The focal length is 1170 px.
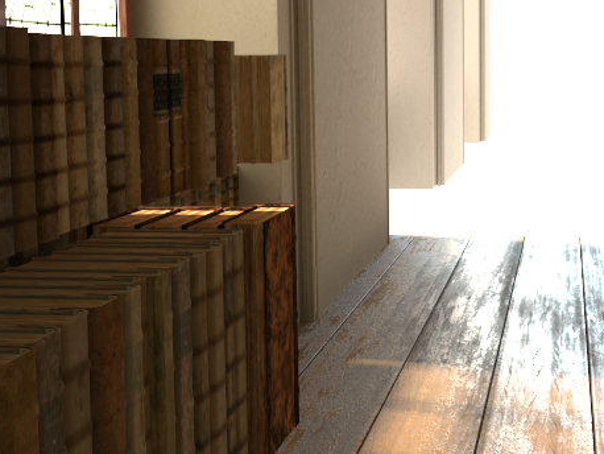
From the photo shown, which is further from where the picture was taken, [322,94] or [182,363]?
[322,94]

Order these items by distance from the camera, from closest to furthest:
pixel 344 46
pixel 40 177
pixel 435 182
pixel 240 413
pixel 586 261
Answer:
1. pixel 40 177
2. pixel 240 413
3. pixel 344 46
4. pixel 586 261
5. pixel 435 182

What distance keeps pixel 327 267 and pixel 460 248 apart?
98.6 inches

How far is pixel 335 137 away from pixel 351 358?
2.08m

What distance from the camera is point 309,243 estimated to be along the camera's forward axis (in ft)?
24.6

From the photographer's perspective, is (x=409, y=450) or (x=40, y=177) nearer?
(x=40, y=177)

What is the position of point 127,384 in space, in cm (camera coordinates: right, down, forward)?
(-30, 27, 208)

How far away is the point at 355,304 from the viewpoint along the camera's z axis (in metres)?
8.01

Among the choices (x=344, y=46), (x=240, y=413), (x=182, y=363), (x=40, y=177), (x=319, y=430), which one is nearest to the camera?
(x=40, y=177)

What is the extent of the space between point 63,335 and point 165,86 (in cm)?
58

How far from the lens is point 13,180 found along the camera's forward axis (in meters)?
1.62

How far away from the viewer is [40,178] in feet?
5.56

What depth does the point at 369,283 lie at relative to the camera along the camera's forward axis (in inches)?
344

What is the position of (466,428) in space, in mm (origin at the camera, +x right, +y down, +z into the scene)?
(742, 910, 5285)

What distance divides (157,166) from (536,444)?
328cm

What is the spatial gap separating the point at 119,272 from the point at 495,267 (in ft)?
23.5

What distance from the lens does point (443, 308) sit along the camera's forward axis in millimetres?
7791

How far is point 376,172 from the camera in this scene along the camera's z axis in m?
9.90

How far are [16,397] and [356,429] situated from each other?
3826 mm

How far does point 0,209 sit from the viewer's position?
1580 millimetres

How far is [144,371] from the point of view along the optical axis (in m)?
2.20

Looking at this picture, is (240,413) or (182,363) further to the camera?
(240,413)

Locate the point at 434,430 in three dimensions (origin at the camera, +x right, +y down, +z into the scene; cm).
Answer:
(60, 91, 527)
